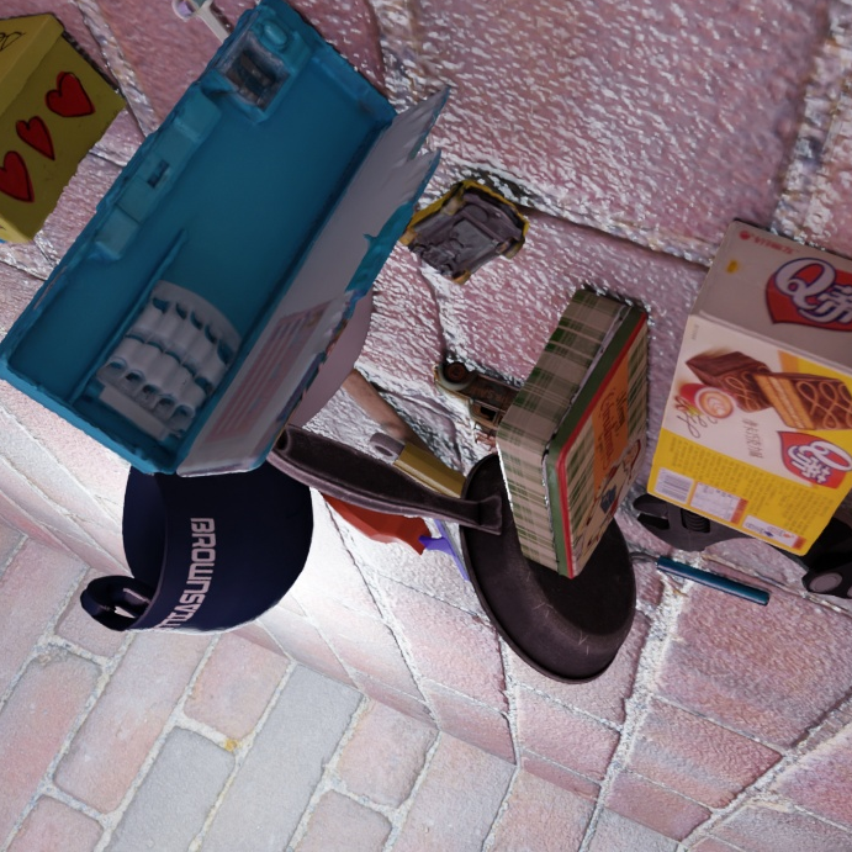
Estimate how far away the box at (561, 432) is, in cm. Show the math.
Edges: (643, 308), (521, 552)
True size: about 17.4 cm
Size in the image = sqrt((643 - 521)^2 + (552 - 308)^2) = 273 px
Focal length: about 1130 px
Distance = focal length * true size / size in the image = 1130 * 17.4 / 273 = 72.0 cm
